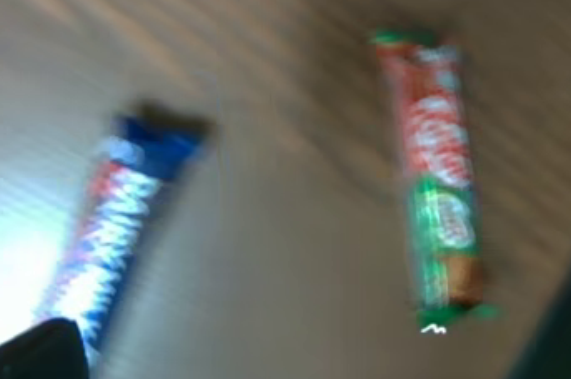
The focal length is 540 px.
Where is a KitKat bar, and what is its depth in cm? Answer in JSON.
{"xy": [417, 55], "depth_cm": 25.0}
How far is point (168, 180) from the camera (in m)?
0.24
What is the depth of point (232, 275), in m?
0.25
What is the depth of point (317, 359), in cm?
26.5
